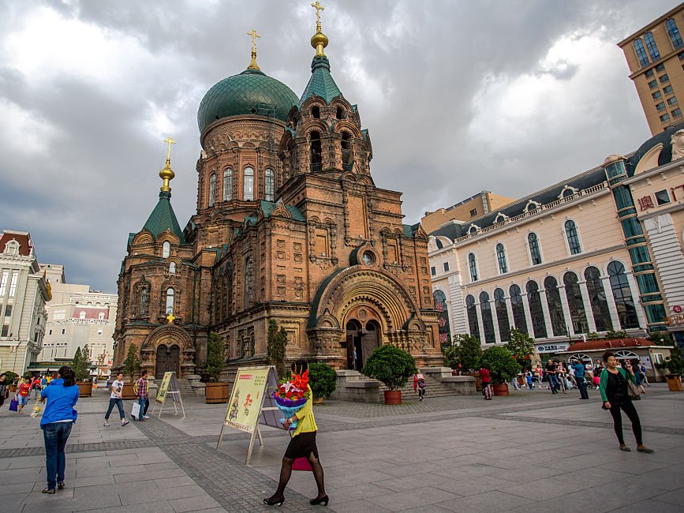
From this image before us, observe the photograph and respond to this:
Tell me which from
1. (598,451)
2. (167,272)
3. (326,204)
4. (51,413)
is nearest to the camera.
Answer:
(51,413)

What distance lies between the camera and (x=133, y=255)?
3607 centimetres

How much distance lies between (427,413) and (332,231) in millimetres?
14239

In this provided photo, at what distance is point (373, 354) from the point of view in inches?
759

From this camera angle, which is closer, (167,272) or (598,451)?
(598,451)

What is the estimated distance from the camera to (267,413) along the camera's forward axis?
8561 mm

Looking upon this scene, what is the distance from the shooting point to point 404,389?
22.1 m

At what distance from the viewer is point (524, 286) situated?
45.4 metres

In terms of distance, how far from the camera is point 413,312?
26066 mm

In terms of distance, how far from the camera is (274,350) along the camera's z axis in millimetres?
21705

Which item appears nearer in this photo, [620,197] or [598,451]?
[598,451]

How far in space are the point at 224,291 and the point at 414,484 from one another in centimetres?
2828

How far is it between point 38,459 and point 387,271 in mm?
20728

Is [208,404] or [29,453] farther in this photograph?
[208,404]

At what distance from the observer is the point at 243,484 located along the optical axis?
6.07m

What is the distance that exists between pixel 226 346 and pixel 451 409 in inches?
726

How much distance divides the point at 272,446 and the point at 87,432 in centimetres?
609

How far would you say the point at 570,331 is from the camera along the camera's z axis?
40603 millimetres

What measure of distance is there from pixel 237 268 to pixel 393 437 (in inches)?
840

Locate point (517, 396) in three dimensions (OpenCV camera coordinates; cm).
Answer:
(850, 677, 2064)

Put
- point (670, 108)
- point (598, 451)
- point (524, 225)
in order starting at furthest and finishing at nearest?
point (670, 108) > point (524, 225) > point (598, 451)

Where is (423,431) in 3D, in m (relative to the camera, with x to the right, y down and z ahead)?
(2.00, 4.31, 10.46)

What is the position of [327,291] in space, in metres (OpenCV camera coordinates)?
(-0.82, 1.97, 23.67)
